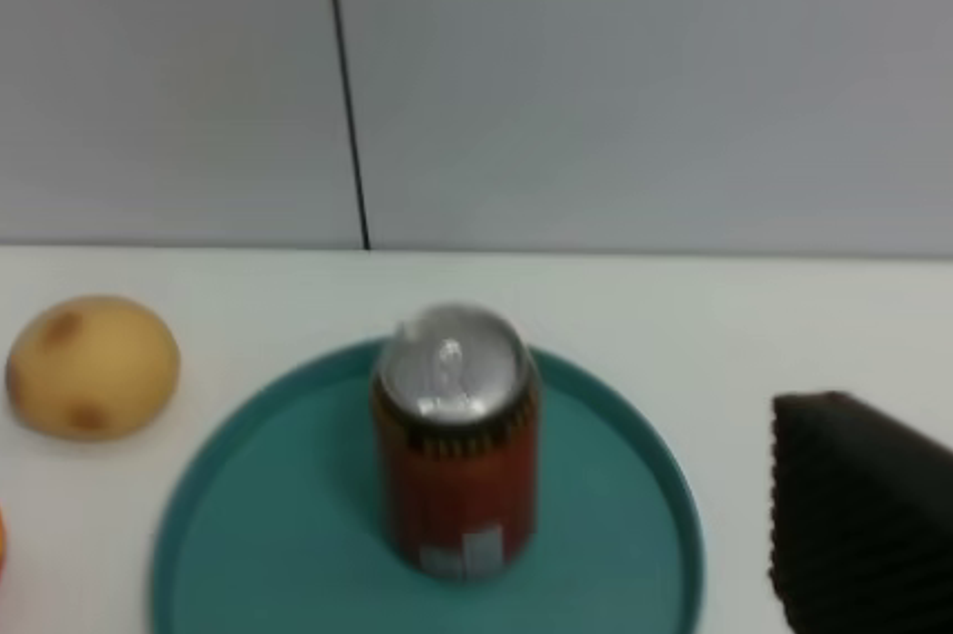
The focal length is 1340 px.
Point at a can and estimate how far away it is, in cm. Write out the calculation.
Pixel: (456, 378)
Edge pixels: (378, 443), (536, 443)
Apparent size = 536 - 378 = 158 px
Real size ≈ 5.6 cm
Depth = focal length · real size / apparent size = 1340 · 5.6 / 158 = 47.5 cm
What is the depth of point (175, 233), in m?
0.67
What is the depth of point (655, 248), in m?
0.64
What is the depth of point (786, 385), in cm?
57.6
